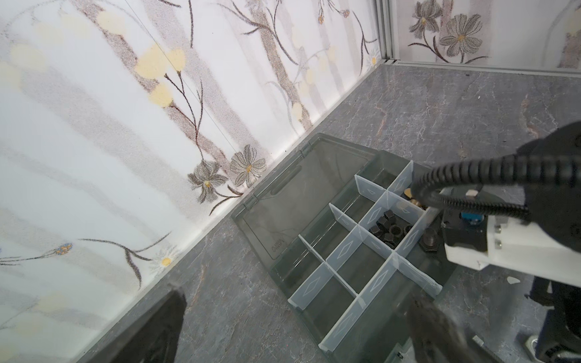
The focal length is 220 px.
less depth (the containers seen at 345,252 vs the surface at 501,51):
The containers seen at 345,252.
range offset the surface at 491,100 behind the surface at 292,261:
6 centimetres.
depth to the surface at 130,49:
38 centimetres.
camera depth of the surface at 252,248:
46 centimetres.
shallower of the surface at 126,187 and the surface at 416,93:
The surface at 126,187.
